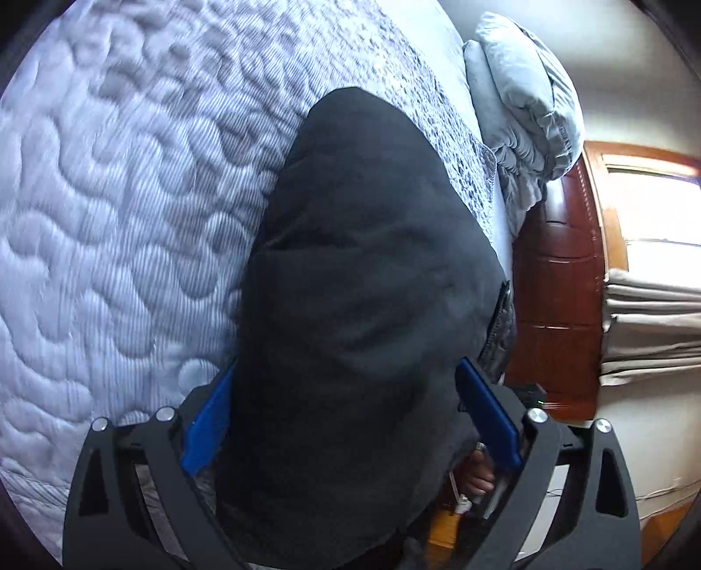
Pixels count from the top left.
Ranking pixel 375,376 and pixel 497,213 by depth, the farther comes out as pixel 497,213.
In this photo, of pixel 576,311 and pixel 151,118, the one closer to the camera is pixel 151,118.
Pixel 245,413 sits 4 inches from the camera.
From the lens, pixel 164,140 is about 3 inches away.
The real-world distance between pixel 576,311 and pixel 164,140 is approximately 60 inches.
